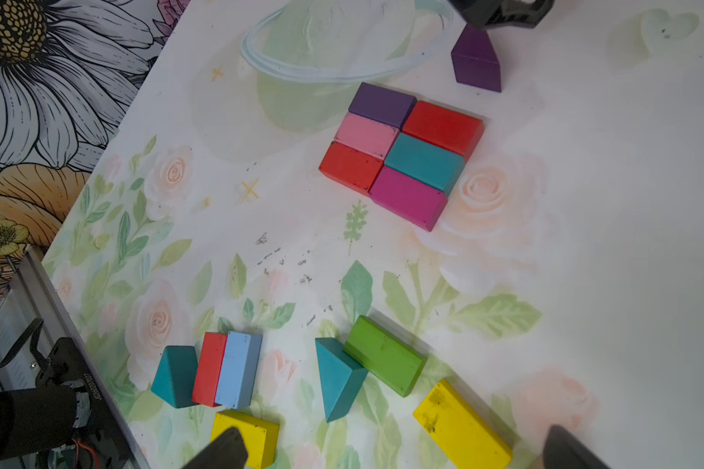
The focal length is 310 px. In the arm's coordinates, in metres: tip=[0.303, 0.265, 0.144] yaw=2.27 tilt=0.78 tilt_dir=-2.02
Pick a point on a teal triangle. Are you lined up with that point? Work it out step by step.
Teal triangle: pixel (341, 371)
Going straight down, the gripper lands at: (465, 385)
Offset right in the picture ≈ -0.082 m
Offset up in the picture ≈ 0.008 m
Picture right, in the arm's axes = (cos(yaw), sin(yaw)) = (cos(2.27), sin(2.27)) = (-0.644, 0.765)
Picture up, in the arm's axes = (-sin(yaw), cos(yaw)) = (-0.765, -0.644)
Move = offset right × picture right + offset up × picture up = -0.082 × (-0.644, 0.765) + 0.008 × (-0.765, -0.644) = (0.047, -0.068) m
Goal = tip + move = (0.303, 0.265) + (0.047, -0.068) = (0.350, 0.197) m
Length of the move = √(0.047² + (-0.068)²) = 0.083 m
Lined up (within 0.02 m)? 0.083 ≥ 0.02, so no
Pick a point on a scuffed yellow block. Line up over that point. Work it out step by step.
Scuffed yellow block: pixel (480, 454)
Going straight down, the gripper lands at: (465, 385)
Offset right in the picture ≈ 0.011 m
Offset up in the picture ≈ -0.037 m
Picture right, in the arm's axes = (cos(yaw), sin(yaw)) = (cos(2.27), sin(2.27)) = (-0.644, 0.765)
Picture up, in the arm's axes = (-sin(yaw), cos(yaw)) = (-0.765, -0.644)
Move = offset right × picture right + offset up × picture up = 0.011 × (-0.644, 0.765) + (-0.037) × (-0.765, -0.644) = (0.021, 0.032) m
Goal = tip + move = (0.303, 0.265) + (0.021, 0.032) = (0.324, 0.297) m
Length of the move = √(0.021² + 0.032²) = 0.038 m
Lined up before the move (within 0.02 m)? 0.038 ≥ 0.02, so no
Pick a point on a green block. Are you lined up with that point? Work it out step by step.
Green block: pixel (374, 348)
Going straight down, the gripper lands at: (465, 385)
Offset right in the picture ≈ -0.063 m
Offset up in the picture ≈ 0.023 m
Picture right, in the arm's axes = (cos(yaw), sin(yaw)) = (cos(2.27), sin(2.27)) = (-0.644, 0.765)
Picture up, in the arm's axes = (-sin(yaw), cos(yaw)) = (-0.765, -0.644)
Move = offset right × picture right + offset up × picture up = -0.063 × (-0.644, 0.765) + 0.023 × (-0.765, -0.644) = (0.023, -0.063) m
Goal = tip + move = (0.303, 0.265) + (0.023, -0.063) = (0.326, 0.202) m
Length of the move = √(0.023² + (-0.063)²) = 0.067 m
Lined up (within 0.02 m)? 0.067 ≥ 0.02, so no
